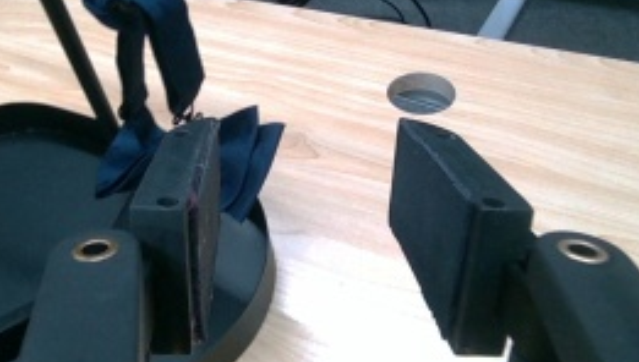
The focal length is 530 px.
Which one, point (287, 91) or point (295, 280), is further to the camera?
point (287, 91)

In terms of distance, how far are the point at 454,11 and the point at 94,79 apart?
4.853 ft

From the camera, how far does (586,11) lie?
5.113 ft

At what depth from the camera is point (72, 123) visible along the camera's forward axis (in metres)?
0.384

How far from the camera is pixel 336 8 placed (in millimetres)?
1650

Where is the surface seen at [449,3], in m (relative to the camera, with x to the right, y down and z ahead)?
(0.392, -0.544, 1.639)

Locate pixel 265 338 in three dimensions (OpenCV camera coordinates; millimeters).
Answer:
(-29, 83, 285)

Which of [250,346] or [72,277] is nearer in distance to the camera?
[72,277]

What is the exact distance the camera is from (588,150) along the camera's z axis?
35.8 centimetres

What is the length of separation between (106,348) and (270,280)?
24.2 cm

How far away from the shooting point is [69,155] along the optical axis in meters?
0.384

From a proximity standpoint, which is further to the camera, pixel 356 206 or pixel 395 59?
pixel 395 59

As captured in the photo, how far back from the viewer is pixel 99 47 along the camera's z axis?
1.600 ft

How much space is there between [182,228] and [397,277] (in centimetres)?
24.5

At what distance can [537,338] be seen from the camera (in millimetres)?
73

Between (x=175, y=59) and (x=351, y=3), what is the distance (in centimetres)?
158.0

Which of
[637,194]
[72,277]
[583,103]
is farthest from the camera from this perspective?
[583,103]

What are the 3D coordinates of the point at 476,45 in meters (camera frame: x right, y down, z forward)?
(0.126, -0.111, 0.442)

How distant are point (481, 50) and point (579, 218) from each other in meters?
0.171

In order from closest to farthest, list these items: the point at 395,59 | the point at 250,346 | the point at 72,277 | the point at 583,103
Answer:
the point at 72,277 < the point at 250,346 < the point at 583,103 < the point at 395,59

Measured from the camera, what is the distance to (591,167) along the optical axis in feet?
1.145

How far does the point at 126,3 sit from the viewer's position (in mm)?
182

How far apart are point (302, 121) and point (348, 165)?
0.188 feet
